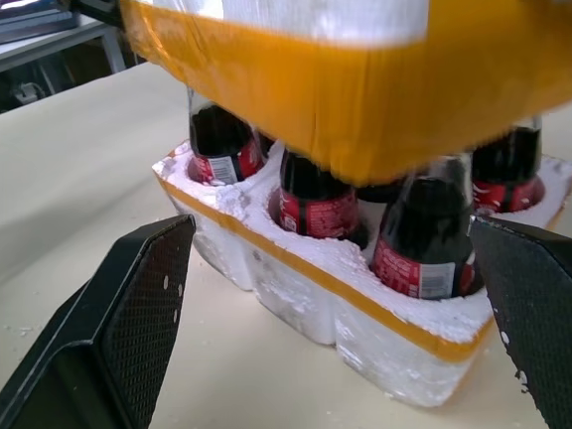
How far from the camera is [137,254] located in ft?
0.240

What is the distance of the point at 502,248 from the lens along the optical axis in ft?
0.290

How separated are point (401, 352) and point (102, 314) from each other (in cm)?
17.3

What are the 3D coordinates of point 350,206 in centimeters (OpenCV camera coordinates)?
(3.8, -0.5, 23.3)

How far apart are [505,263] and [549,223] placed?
170mm

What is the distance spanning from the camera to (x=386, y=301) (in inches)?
7.40

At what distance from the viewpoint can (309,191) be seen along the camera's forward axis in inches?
8.73

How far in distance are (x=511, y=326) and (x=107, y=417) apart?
80 mm

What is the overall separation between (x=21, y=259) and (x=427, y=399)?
387 millimetres

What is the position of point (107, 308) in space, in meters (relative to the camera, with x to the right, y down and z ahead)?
(-0.028, 0.015, 0.061)

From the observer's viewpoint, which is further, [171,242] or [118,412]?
[171,242]

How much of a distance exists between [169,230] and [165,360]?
27 mm

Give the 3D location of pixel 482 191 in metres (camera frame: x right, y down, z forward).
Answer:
(0.115, -0.014, 0.232)

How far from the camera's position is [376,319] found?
19.6 cm

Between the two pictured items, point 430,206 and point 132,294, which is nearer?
point 132,294

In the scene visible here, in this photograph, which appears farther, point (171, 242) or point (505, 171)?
point (505, 171)

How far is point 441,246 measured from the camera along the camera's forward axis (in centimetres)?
17.8

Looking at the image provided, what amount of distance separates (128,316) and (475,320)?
159 mm

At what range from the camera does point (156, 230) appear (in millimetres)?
84

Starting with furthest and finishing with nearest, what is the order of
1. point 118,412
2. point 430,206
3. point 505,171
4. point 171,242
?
1. point 505,171
2. point 430,206
3. point 171,242
4. point 118,412

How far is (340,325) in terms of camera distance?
0.235 meters

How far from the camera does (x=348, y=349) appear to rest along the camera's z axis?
0.246 metres

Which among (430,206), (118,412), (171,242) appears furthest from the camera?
(430,206)
